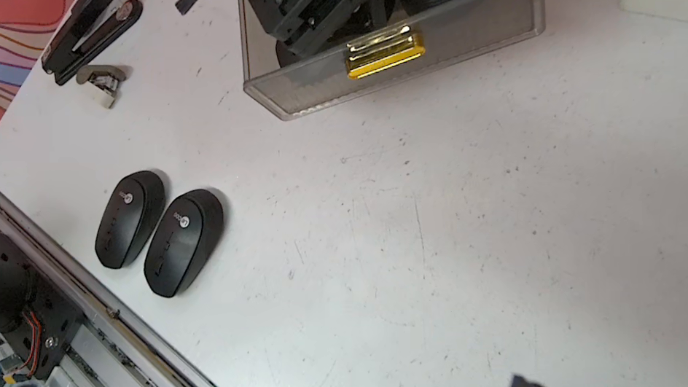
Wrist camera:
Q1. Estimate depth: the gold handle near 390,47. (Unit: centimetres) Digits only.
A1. 32.0

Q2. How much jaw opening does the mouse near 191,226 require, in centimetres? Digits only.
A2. 5.6

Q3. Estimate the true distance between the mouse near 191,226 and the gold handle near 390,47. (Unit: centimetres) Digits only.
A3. 23.7

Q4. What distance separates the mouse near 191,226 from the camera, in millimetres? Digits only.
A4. 444

